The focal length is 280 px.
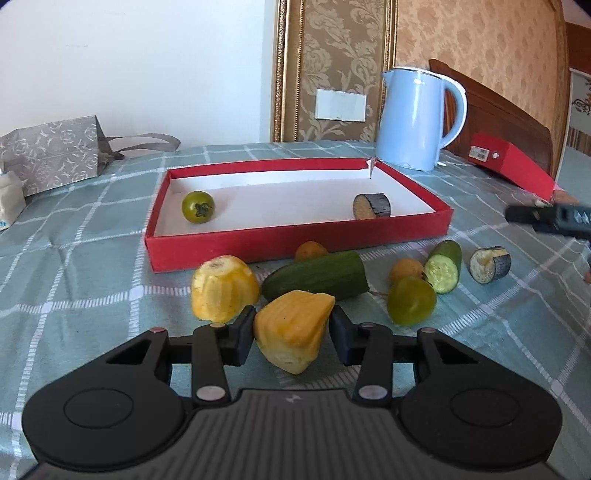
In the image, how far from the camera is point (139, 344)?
82 millimetres

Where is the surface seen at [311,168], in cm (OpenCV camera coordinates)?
(2.7, -11.4, 39.7)

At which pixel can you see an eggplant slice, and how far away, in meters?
[372,206], 0.274 meters

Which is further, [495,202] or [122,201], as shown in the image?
[495,202]

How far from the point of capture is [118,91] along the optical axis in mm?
555

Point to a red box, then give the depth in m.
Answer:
(513, 166), 0.560 m

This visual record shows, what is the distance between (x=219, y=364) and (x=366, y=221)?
19.2 centimetres

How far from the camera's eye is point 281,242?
0.731ft

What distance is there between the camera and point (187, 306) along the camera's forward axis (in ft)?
0.60

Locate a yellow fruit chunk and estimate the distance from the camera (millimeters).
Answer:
(296, 314), 128 millimeters

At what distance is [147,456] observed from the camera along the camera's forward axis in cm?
3.6

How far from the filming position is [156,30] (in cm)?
50.4

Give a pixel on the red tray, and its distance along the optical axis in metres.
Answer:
(296, 236), 0.223 metres

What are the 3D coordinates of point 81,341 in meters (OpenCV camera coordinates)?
(-0.145, 0.065, 0.139)

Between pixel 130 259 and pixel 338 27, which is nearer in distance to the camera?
pixel 130 259

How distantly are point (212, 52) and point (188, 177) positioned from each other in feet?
1.71

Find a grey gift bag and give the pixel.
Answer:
(52, 151)

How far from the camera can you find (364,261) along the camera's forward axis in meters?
0.24

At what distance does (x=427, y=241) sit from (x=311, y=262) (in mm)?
167

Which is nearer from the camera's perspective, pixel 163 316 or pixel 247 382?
pixel 247 382

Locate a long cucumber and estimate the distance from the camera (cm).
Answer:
[318, 275], 18.0 cm

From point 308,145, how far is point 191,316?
1.852ft

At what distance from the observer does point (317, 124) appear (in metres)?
0.74
